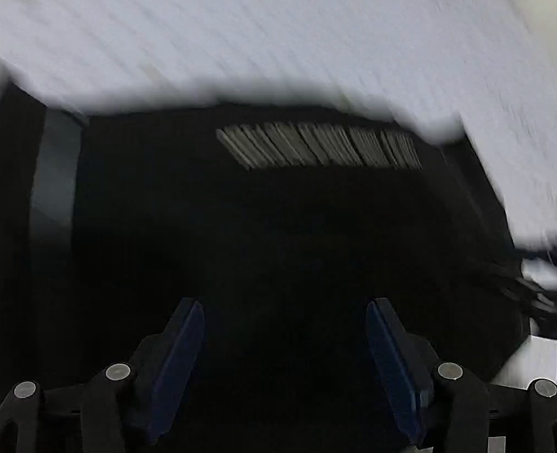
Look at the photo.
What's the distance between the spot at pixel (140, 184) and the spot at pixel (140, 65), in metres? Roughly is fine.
0.14

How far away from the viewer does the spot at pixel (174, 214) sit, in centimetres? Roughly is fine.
24

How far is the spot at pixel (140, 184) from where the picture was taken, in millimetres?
241

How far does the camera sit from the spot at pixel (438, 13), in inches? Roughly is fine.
23

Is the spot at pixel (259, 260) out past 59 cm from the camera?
No

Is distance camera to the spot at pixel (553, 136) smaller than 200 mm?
No

